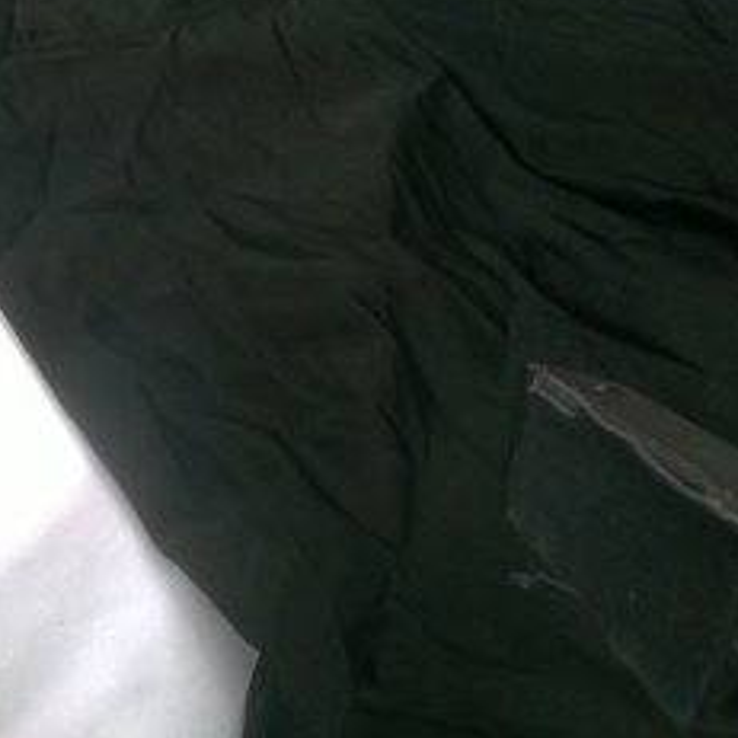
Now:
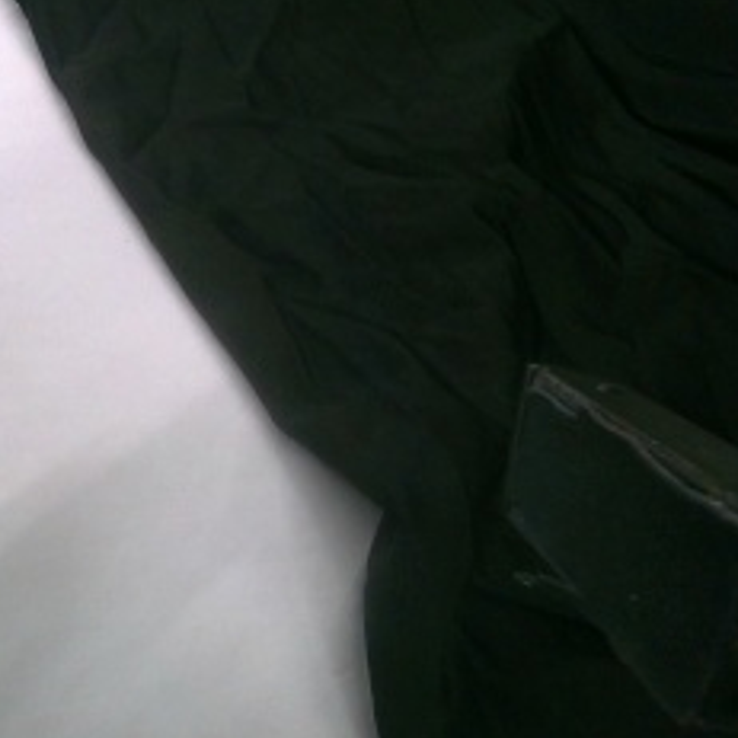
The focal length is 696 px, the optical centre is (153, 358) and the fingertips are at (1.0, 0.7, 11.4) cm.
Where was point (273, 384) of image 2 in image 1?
[151, 501]
